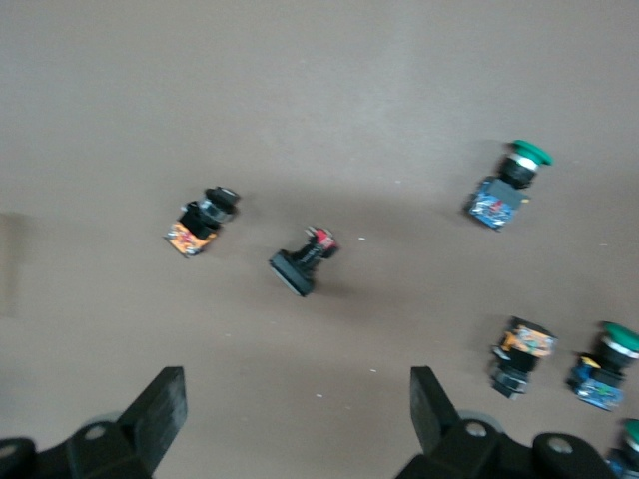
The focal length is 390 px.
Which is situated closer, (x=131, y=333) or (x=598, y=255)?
(x=598, y=255)

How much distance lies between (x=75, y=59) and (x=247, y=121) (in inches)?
7.34

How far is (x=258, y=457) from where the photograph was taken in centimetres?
45.5

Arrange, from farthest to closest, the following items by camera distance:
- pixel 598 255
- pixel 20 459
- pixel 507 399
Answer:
pixel 507 399 → pixel 598 255 → pixel 20 459

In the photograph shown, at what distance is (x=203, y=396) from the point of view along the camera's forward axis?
0.447 meters

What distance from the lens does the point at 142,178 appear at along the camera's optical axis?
402 millimetres

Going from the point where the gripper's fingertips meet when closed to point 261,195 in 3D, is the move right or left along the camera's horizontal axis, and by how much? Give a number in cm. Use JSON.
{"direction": "left", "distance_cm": 5.1}

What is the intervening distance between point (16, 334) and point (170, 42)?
1.263 ft

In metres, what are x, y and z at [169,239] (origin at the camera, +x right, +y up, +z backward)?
(-0.153, 0.001, -0.385)

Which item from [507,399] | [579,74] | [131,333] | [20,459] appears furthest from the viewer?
[131,333]

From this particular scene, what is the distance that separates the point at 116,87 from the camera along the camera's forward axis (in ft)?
1.269

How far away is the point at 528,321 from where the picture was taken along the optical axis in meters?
0.386

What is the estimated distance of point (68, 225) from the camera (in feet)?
1.385

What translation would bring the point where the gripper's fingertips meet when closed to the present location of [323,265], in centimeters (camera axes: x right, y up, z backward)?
(1.3, 3.4, -23.6)

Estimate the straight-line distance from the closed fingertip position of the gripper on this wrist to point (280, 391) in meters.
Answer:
0.294

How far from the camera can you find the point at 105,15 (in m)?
0.374

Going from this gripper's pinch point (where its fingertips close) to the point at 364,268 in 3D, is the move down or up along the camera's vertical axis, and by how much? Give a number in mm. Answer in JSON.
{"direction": "up", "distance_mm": 31}

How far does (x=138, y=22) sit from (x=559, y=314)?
506 mm

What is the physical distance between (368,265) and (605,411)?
29.0 cm

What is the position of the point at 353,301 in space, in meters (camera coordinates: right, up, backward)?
(0.033, -0.063, -0.404)

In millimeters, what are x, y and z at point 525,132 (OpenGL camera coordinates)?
(188, 101, -354)

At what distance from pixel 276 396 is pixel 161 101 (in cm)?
33.9

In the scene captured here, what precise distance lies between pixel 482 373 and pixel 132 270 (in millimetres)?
394

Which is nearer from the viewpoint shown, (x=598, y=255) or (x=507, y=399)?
(x=598, y=255)

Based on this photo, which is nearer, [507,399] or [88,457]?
[88,457]

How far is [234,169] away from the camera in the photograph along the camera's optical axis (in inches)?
15.34

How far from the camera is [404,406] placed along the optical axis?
0.421m
